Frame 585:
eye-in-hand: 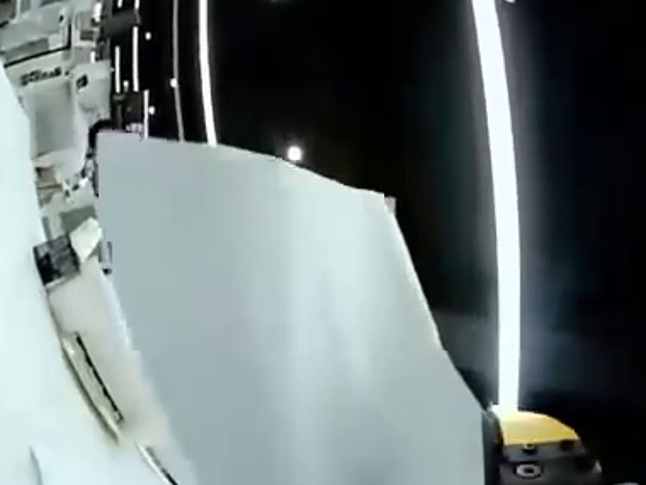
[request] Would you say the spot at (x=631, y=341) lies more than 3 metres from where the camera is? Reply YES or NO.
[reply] NO
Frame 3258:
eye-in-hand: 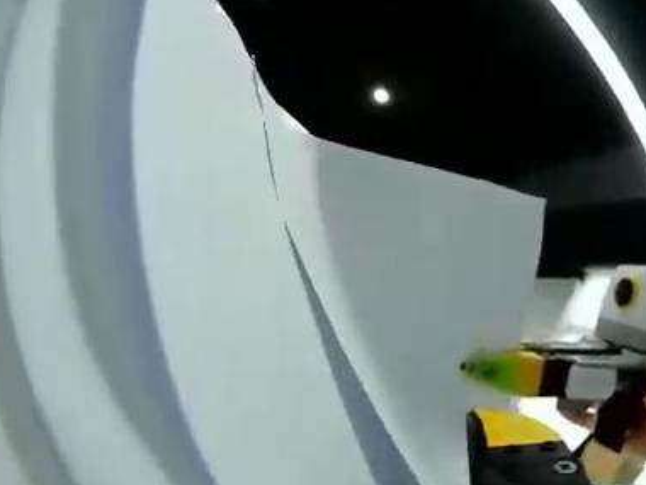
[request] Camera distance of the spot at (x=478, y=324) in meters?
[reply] 0.19 metres
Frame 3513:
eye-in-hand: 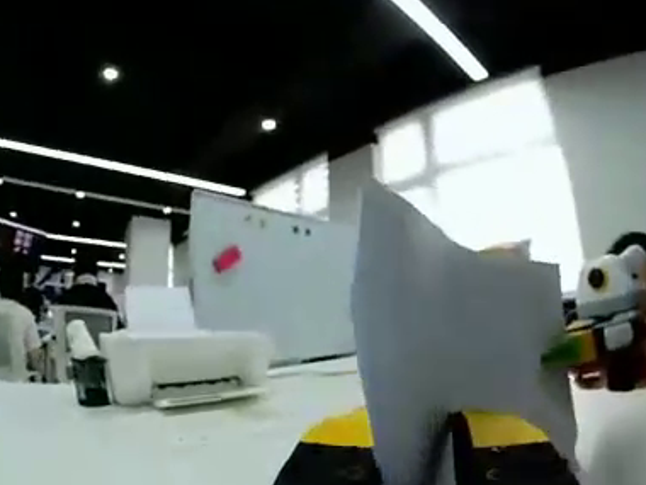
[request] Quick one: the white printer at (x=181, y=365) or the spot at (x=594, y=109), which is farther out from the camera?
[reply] The spot at (x=594, y=109)
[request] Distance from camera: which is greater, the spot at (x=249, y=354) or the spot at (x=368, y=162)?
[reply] The spot at (x=368, y=162)
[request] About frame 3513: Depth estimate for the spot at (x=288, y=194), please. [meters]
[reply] 4.32 metres
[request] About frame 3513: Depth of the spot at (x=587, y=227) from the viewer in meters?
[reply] 1.96 metres
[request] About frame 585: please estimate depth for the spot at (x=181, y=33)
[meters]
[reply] 4.02 metres
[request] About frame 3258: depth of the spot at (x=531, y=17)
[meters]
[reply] 1.55 metres
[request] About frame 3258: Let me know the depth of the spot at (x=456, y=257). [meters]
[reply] 0.18 metres
